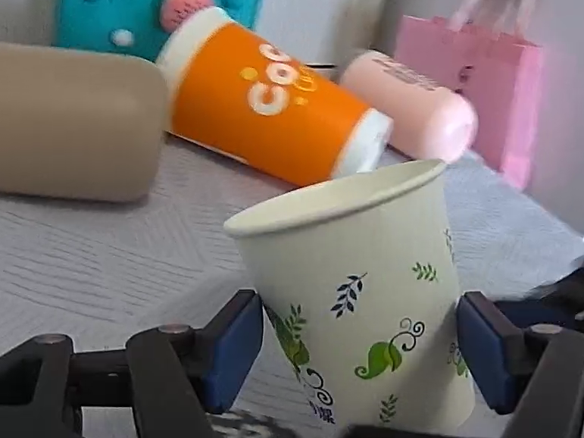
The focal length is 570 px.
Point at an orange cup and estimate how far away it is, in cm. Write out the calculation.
Pixel: (272, 101)
Opposite edges: (236, 160), (298, 61)
Apparent size = sqrt((298 - 236)^2 + (160 - 61)^2) = 117 px
Physical size ≈ 6.9 cm
Distance from the camera = focal length * physical size / apparent size = 570 * 6.9 / 117 = 33.6 cm
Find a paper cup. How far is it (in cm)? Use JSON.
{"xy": [357, 294], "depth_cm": 13.9}
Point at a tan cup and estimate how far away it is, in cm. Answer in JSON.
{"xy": [60, 124], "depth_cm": 23.6}
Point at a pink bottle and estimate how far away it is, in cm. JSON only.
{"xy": [411, 104], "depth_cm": 41.4}
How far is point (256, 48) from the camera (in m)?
0.332
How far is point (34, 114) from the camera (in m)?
0.229
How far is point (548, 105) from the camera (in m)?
0.919
